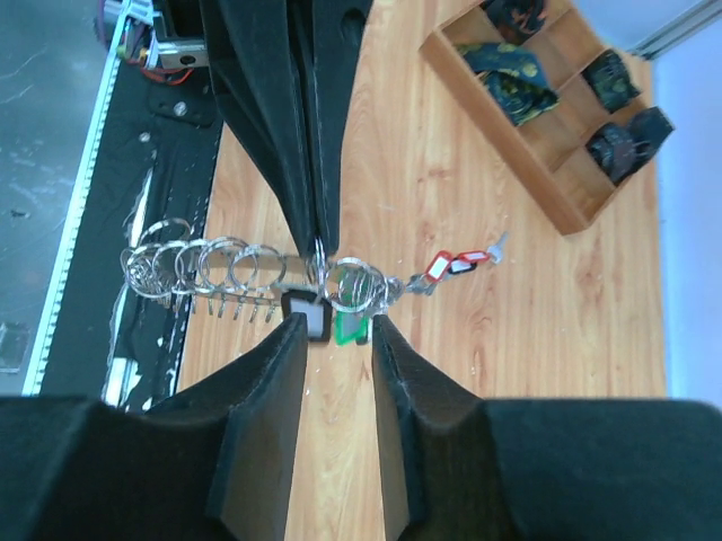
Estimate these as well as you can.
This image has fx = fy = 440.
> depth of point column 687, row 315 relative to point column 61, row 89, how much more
235 millimetres
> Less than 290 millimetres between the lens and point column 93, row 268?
no
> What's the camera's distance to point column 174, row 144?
485 millimetres
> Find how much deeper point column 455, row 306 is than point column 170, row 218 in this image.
101 millimetres
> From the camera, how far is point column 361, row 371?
516 millimetres
